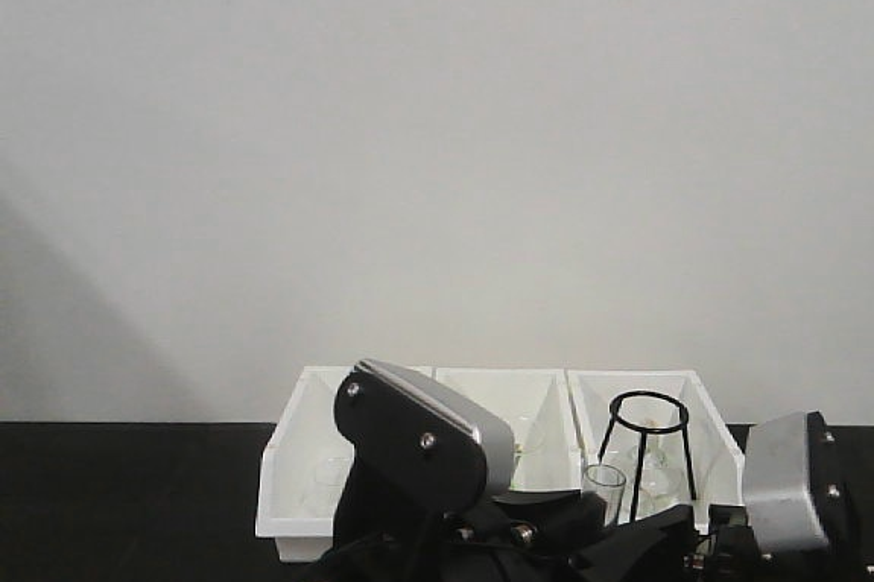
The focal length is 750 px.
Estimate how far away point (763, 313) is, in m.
0.94
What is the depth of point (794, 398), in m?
0.99
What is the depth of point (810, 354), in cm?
96.3
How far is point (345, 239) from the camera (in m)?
0.90
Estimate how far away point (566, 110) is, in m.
0.83
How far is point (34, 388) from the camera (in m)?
0.98
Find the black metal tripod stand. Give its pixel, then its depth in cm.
(614, 414), 89.9 cm
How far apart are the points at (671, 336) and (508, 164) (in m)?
0.30
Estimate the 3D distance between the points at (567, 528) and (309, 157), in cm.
65.3
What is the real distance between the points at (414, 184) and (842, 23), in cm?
49.5
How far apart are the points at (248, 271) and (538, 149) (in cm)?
37.8
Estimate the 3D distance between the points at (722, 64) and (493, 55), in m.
0.25
